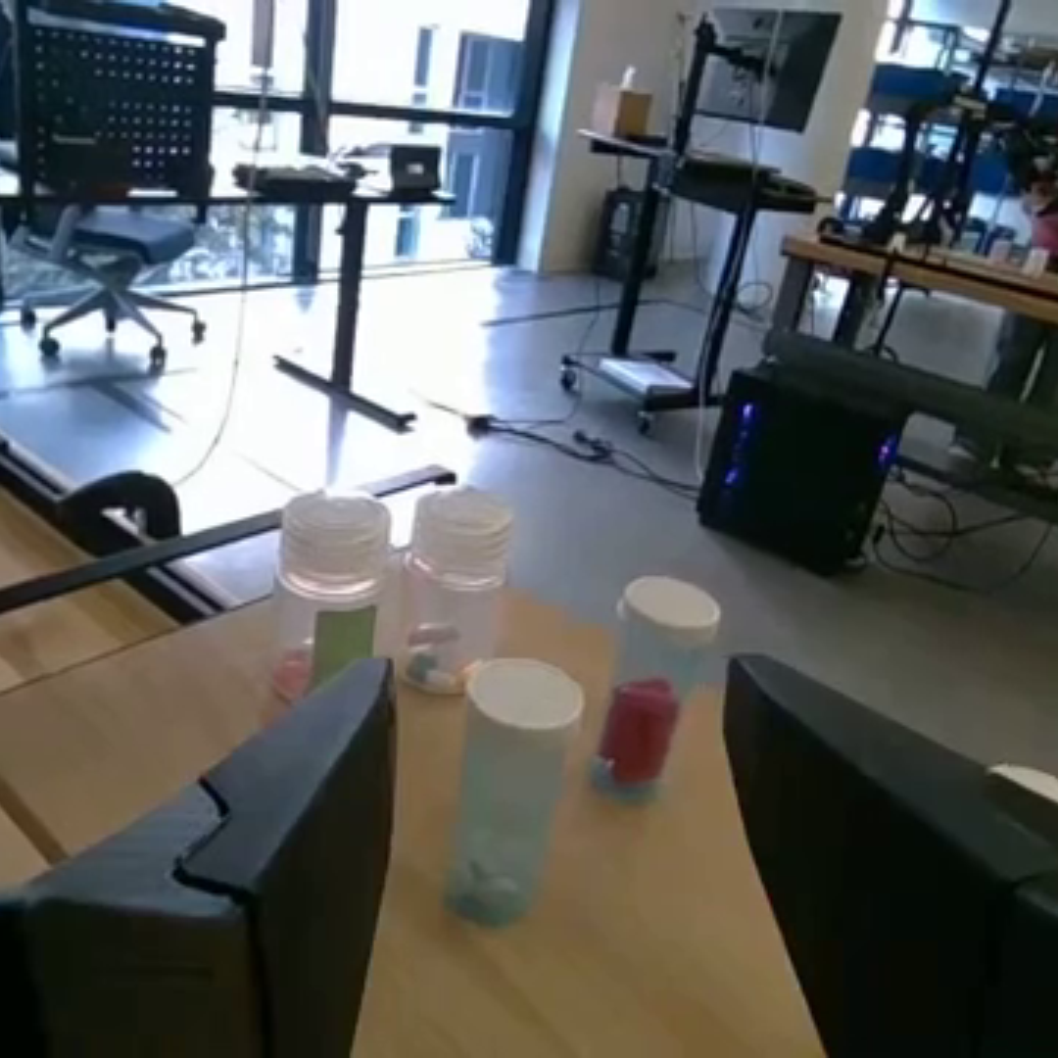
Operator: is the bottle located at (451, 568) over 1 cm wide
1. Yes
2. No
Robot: 1
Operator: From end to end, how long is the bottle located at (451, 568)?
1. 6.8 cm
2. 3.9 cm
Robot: 1
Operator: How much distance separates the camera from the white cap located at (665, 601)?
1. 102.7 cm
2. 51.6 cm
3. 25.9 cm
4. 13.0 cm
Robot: 3
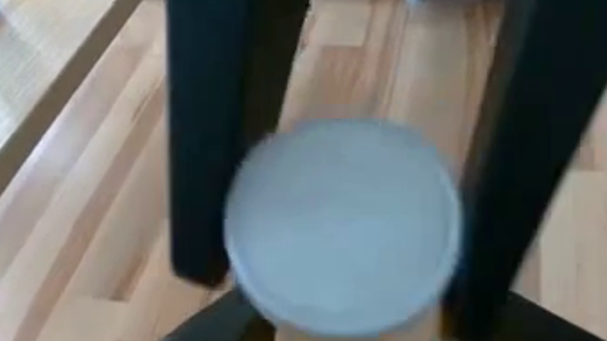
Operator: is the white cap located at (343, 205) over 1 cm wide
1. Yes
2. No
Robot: 1
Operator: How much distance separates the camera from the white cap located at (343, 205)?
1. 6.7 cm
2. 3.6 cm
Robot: 1
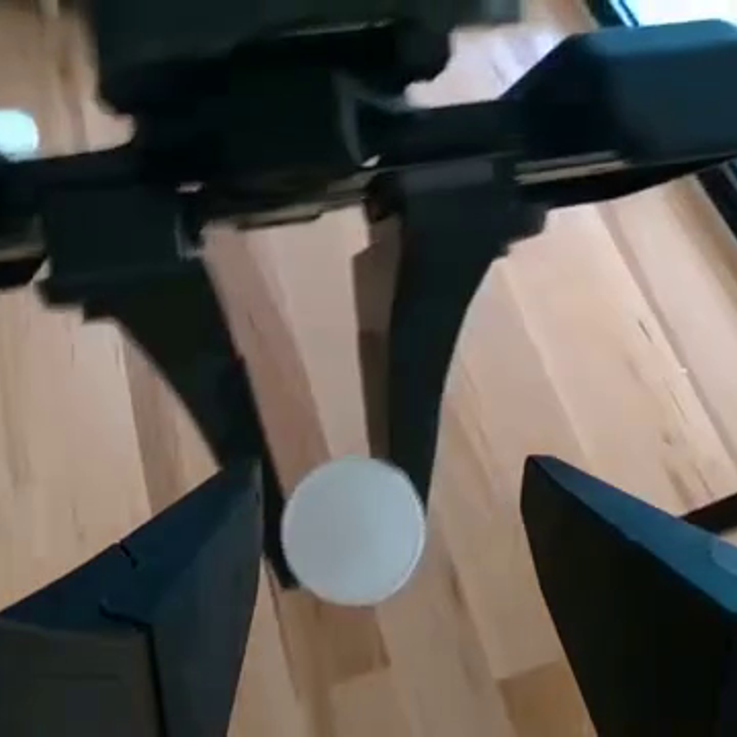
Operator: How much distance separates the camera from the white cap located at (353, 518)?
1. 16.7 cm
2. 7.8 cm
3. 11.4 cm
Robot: 3
